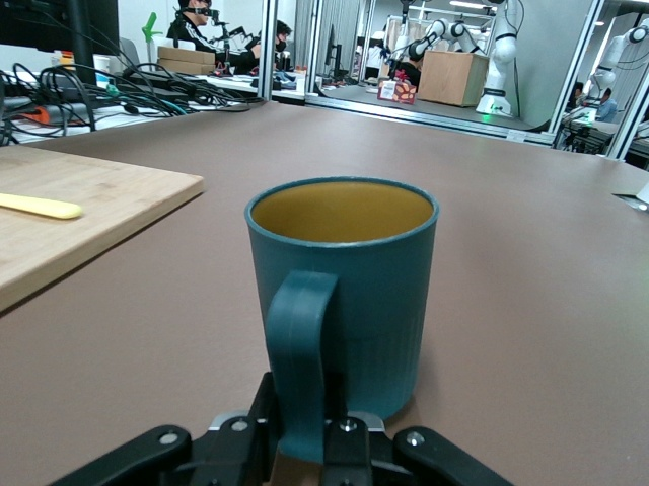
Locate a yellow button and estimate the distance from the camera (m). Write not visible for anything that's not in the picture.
not visible

Where in the image do you see the cup, and how far from the camera (in m)? Write not visible for anything that's not in the picture.
[345, 294], 0.14 m

Tell me the distance from the camera to the handle at [301, 365]. Measure in m. Roughly is fine. Digits only. Write not visible for anything that's not in the picture.
0.13

